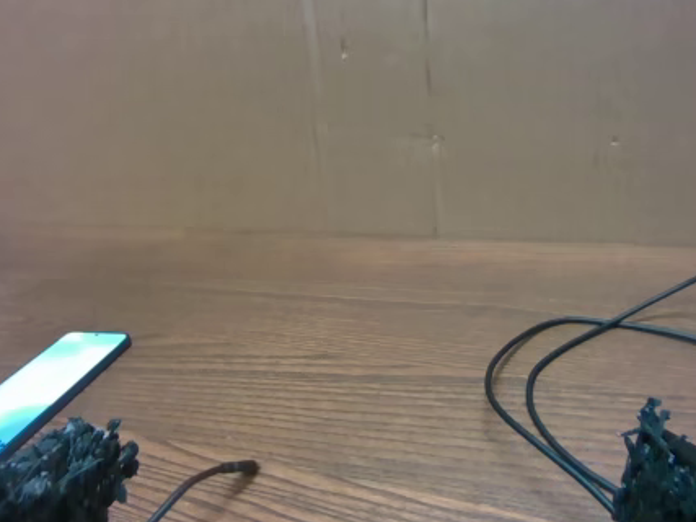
The actual distance between pixel column 572, row 392 and pixel column 369, row 49 is close to 16.8 inches.
Of pixel column 369, row 49 and pixel column 572, row 392, the one farther from the camera is pixel column 369, row 49.
From the look of it, pixel column 393, row 201 is 26.1 inches from the camera.
The depth of pixel column 509, row 294 is 20.0 inches.
Seen from the camera, pixel column 229, row 501 lies at a depth of 13.0 inches.
From the viewpoint of this photo, pixel column 277, row 304 is 21.8 inches away.
From the look of it, pixel column 8, row 519 is 2.7 inches from the camera.
A straight line from pixel column 8, row 519 to pixel column 393, row 201 would be 24.0 inches long.
